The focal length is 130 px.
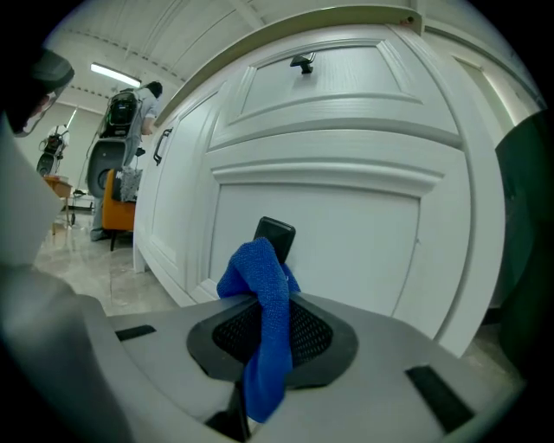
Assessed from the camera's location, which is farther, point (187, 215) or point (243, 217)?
point (187, 215)

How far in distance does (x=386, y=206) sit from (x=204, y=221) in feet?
0.60

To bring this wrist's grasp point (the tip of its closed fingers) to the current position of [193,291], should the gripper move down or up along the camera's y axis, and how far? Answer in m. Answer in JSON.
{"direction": "down", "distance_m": 0.044}

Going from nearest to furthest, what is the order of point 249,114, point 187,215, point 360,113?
point 360,113
point 249,114
point 187,215

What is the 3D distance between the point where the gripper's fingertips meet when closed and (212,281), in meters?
0.09

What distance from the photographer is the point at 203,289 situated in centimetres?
14.9

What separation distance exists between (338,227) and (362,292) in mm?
52

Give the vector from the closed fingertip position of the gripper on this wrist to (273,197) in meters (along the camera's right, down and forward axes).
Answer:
(0.003, -0.077, 0.006)

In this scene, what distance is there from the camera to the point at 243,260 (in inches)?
3.73

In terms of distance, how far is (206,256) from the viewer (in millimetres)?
149

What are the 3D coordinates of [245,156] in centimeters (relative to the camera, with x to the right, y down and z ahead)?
(-3.3, -7.1, 12.4)

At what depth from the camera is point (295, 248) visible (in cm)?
10.3

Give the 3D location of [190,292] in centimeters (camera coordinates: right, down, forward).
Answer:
(-13.1, 10.2, 16.4)

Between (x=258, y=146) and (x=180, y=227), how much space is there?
0.18 meters

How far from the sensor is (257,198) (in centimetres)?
11.9

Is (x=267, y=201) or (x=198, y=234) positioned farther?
(x=198, y=234)

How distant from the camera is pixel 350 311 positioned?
0.205 feet

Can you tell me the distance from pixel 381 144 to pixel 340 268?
9.6 centimetres

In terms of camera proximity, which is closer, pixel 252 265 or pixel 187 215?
pixel 252 265

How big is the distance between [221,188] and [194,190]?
0.209 ft

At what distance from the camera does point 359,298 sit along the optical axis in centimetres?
7.9

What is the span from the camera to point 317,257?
95mm

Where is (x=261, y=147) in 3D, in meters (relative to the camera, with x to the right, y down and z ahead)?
(-0.015, -0.075, 0.115)

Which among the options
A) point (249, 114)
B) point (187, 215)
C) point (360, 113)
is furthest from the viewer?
point (187, 215)

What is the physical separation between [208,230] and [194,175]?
0.10 metres

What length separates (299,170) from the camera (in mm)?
98

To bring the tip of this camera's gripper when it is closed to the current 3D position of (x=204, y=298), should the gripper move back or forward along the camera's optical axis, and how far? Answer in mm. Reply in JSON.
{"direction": "forward", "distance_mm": 41}
